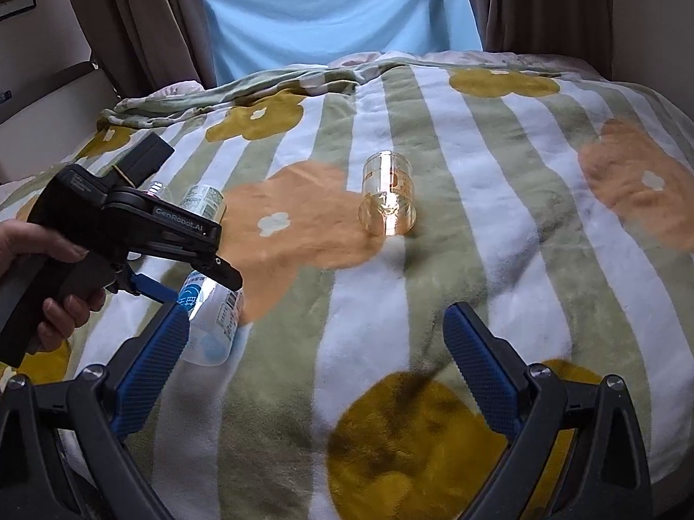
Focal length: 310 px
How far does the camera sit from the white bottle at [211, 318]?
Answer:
23.3 cm.
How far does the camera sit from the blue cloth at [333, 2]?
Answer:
98.3 cm.
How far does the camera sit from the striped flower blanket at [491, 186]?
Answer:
33.8 cm.
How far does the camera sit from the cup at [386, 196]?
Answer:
30.3 cm.
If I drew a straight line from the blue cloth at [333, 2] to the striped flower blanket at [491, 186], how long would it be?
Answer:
101.9 cm.
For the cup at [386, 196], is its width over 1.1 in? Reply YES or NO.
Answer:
YES.
